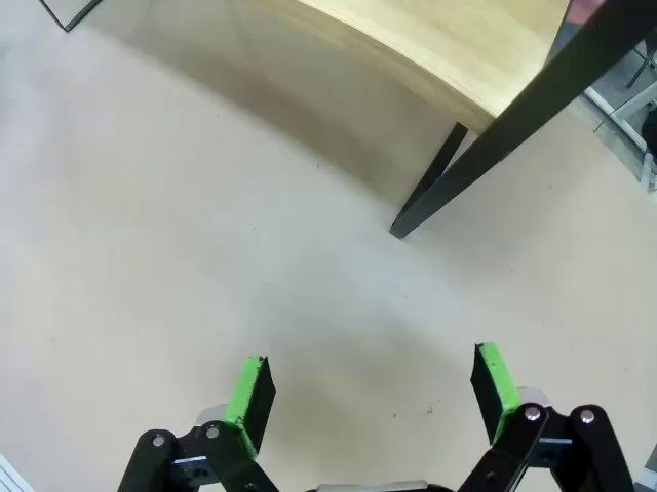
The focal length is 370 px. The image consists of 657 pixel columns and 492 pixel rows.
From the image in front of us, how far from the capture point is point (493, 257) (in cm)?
25.2

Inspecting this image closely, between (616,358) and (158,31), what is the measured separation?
0.50m

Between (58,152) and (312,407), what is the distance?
0.29 m

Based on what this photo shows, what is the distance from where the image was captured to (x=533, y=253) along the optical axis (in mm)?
253

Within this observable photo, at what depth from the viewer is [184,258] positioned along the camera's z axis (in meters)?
0.25

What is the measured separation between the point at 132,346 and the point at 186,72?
218 millimetres

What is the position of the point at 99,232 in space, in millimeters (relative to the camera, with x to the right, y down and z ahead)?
(-167, -18, 248)

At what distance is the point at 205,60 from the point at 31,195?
0.19 meters

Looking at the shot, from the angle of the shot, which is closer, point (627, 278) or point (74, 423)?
point (74, 423)

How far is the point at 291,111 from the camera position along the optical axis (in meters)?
0.26

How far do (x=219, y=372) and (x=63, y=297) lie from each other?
0.14 meters

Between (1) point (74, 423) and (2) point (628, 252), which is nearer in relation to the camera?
(1) point (74, 423)

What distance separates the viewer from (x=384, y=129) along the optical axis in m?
0.26

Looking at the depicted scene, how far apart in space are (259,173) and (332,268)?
84mm

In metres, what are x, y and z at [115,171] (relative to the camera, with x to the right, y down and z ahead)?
(-0.159, -0.065, 0.254)

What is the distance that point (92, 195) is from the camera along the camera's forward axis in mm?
252

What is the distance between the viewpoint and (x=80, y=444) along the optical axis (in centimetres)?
22.5

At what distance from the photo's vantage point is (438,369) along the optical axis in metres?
0.24

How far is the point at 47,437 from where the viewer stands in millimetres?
224

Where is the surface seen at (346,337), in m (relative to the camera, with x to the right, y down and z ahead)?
(0.017, 0.055, 0.243)
